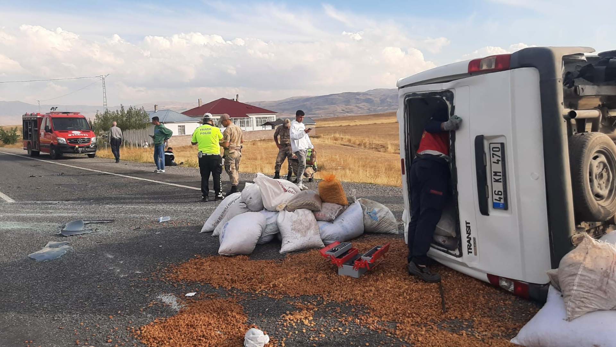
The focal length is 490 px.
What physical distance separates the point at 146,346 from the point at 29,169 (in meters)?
17.4

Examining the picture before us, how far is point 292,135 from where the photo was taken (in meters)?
11.0

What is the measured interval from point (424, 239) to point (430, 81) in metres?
1.35

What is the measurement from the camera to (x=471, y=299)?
379 cm

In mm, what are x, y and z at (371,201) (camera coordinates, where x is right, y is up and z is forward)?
(833, -371, 6398)

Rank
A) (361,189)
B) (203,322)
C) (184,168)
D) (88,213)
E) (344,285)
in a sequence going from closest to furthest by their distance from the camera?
(203,322) < (344,285) < (88,213) < (361,189) < (184,168)

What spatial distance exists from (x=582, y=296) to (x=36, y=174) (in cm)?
1662

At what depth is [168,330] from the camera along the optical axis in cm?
351

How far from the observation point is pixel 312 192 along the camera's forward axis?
5.92m

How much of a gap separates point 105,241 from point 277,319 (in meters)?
3.64

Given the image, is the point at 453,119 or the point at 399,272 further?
the point at 399,272

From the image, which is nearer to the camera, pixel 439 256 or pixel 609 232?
pixel 609 232

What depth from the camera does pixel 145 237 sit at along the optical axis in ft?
21.4

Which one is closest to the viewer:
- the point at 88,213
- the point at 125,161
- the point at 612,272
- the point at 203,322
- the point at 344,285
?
the point at 612,272

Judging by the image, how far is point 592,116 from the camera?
3.55 meters

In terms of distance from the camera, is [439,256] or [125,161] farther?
[125,161]

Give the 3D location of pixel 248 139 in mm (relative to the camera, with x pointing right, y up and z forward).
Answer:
(-5688, 3204, 46781)

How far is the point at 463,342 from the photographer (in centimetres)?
315

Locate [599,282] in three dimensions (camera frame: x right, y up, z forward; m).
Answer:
(1.76, -0.66, 2.96)

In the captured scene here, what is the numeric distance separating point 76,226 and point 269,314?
454 cm

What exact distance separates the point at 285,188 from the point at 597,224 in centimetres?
364

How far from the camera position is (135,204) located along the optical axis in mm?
9422

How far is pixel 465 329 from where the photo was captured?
336cm
